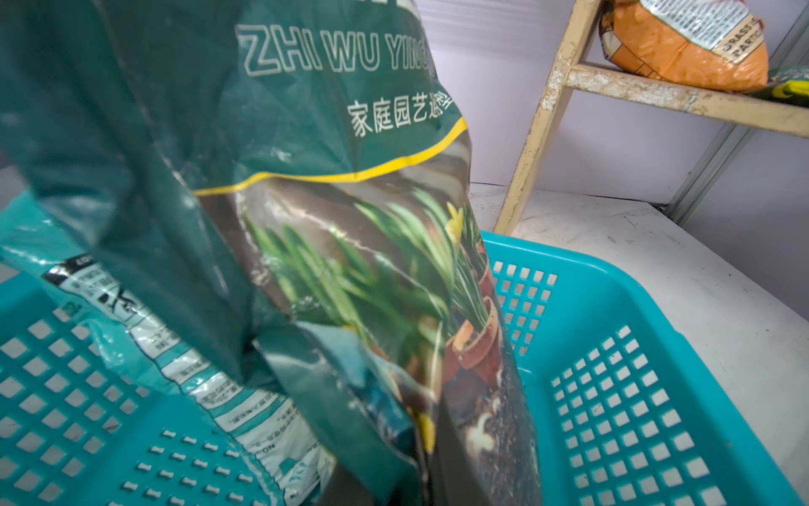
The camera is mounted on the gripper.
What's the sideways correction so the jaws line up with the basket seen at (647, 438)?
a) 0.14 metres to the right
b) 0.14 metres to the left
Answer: a
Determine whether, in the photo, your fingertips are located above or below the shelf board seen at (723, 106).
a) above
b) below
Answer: b
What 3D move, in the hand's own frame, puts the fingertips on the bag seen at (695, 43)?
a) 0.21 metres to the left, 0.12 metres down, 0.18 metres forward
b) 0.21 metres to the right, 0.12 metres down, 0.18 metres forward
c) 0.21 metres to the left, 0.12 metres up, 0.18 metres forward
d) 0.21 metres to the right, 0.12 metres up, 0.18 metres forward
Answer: d
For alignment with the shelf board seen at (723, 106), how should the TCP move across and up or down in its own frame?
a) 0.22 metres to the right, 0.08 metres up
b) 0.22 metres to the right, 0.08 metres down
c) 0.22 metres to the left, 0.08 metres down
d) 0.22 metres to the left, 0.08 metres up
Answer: a
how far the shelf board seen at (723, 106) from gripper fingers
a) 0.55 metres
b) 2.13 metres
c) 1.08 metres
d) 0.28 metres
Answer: d
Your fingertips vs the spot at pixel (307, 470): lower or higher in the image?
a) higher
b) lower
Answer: a
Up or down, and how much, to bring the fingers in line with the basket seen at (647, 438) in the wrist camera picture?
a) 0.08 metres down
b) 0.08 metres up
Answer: a
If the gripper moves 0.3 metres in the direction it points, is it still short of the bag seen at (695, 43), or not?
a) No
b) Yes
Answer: a
